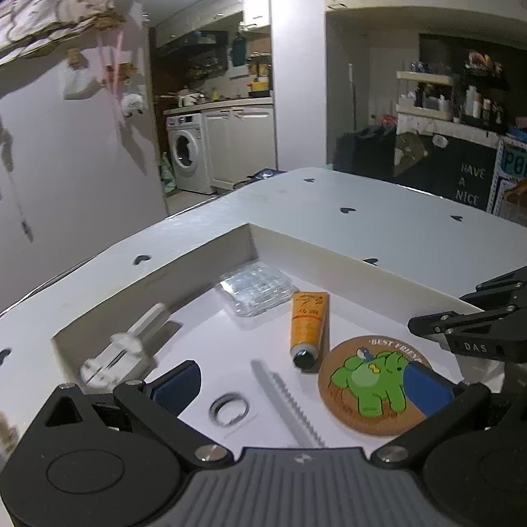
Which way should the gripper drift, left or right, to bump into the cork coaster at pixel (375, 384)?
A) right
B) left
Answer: A
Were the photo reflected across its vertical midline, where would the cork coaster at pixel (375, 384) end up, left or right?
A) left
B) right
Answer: A
